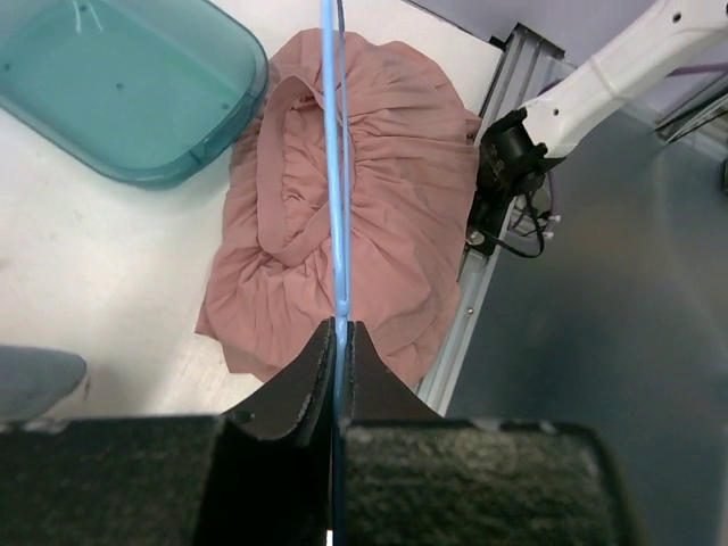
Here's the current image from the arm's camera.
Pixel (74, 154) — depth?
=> Approximately 46.0 cm.
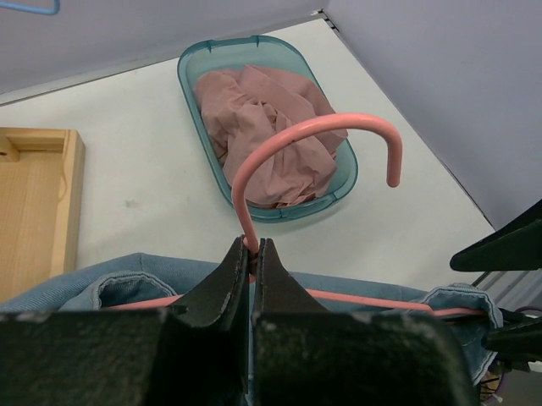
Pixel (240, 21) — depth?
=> Approximately 75.2 cm.
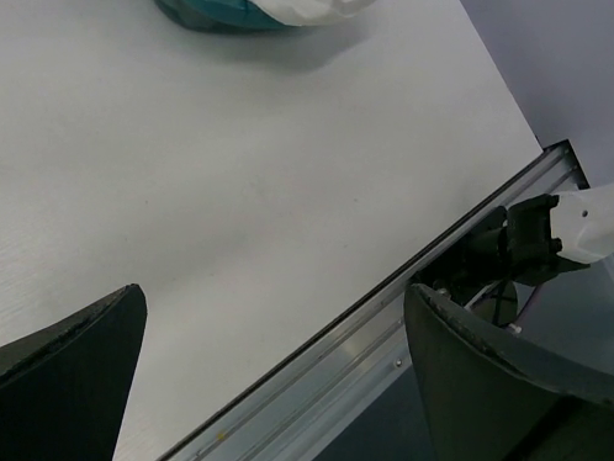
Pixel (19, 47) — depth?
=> Approximately 41.5 cm.
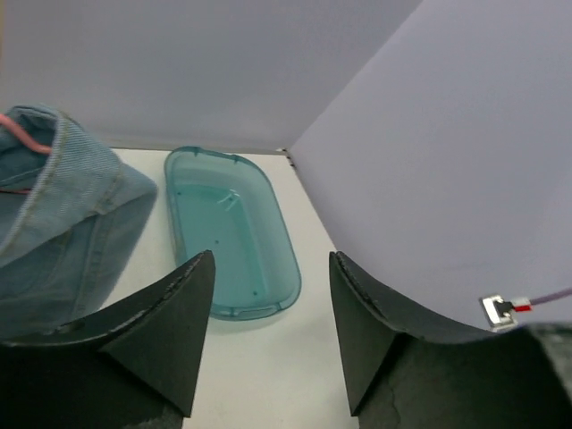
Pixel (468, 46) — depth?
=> Approximately 73.7 cm.
